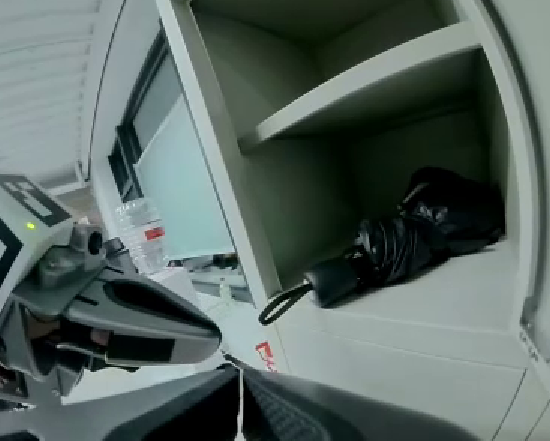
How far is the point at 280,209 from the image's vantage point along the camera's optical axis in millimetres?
321

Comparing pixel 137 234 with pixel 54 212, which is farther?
pixel 137 234

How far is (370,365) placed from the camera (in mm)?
191

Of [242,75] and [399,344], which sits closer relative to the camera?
[399,344]

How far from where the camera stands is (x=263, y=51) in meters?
0.36

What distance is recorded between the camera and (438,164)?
43.7cm

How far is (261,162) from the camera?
30.4 centimetres

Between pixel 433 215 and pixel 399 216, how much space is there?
0.149 ft

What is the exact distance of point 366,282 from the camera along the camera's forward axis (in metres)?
0.23

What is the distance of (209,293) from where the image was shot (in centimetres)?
182.7

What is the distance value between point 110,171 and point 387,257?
3.97 meters

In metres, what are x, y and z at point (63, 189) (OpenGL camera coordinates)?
(-3.575, 0.685, -2.939)

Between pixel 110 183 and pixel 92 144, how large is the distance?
2.170 feet

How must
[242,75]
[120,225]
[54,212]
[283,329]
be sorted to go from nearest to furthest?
[54,212] < [283,329] < [242,75] < [120,225]

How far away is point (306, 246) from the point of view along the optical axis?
0.36 meters

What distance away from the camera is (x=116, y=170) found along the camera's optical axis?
3.04 meters

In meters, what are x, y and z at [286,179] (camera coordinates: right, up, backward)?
(0.018, 0.061, -0.340)

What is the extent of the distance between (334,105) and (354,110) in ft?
0.21

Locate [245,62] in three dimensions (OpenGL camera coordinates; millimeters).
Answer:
(-38, 246, -321)

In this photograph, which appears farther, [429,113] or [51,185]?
[51,185]

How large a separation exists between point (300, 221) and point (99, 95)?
8.922 feet

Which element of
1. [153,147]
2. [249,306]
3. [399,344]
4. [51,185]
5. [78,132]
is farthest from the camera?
[51,185]

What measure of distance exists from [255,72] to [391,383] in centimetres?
44.1
